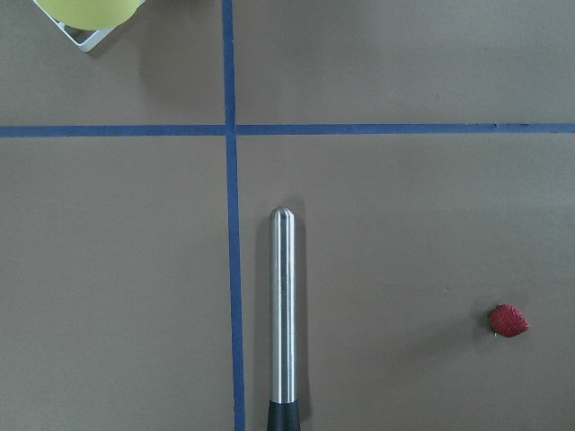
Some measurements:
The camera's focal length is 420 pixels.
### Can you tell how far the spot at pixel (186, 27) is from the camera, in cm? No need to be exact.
roughly 39 centimetres

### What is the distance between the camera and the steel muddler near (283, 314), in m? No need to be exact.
roughly 0.38 metres

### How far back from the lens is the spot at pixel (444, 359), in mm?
roughly 407 millimetres

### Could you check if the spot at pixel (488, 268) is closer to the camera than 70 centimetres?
yes

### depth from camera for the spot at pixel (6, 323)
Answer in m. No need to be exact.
roughly 0.36 metres

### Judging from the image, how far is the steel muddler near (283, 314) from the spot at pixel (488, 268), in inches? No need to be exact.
roughly 8 inches

